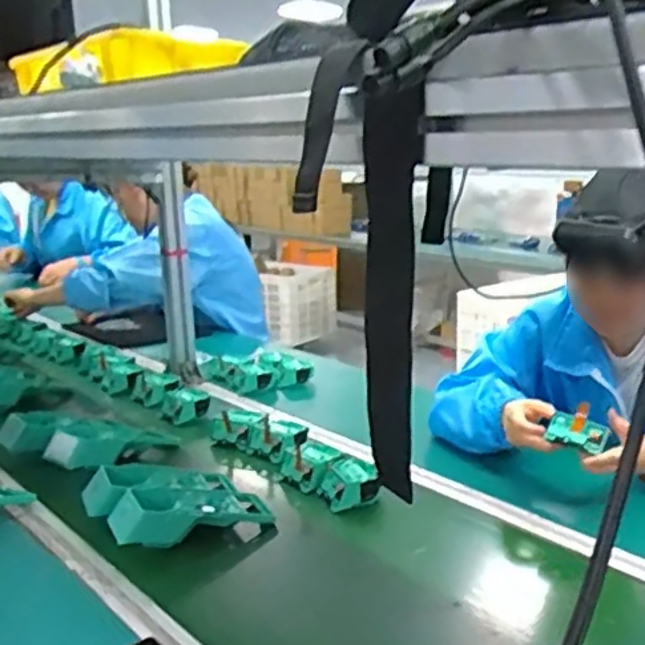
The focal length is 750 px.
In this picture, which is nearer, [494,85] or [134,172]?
[494,85]

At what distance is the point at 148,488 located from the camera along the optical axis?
97.8 cm

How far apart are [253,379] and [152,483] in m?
0.528

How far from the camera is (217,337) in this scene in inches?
80.34

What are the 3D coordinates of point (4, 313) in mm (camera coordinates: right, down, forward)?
(-821, -8, 2130)

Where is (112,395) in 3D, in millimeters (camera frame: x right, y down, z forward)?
(-399, 152, 1523)

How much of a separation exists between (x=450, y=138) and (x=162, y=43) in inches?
25.72

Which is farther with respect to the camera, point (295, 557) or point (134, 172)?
point (134, 172)

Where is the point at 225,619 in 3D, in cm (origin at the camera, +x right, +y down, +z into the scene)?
(-10.5, 33.2, 82.4)

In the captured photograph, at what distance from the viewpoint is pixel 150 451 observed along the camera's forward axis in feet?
3.965

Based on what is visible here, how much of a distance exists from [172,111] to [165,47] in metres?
0.383

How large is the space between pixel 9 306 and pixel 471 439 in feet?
4.693

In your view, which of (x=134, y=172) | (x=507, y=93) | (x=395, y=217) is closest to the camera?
(x=507, y=93)

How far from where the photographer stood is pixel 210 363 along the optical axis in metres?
1.620

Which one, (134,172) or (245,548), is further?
(134,172)

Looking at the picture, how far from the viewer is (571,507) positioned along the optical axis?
98.9 centimetres

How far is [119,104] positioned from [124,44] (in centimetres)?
29.3

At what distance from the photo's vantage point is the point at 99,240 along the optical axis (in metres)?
2.750

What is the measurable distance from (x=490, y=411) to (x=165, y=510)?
0.480m

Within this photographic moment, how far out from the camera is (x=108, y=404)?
4.909ft

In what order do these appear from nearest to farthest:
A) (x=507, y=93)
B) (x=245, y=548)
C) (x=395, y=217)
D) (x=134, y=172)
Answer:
(x=507, y=93)
(x=395, y=217)
(x=245, y=548)
(x=134, y=172)

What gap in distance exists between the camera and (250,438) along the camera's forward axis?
46.97 inches

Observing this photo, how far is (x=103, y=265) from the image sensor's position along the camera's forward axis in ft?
6.424
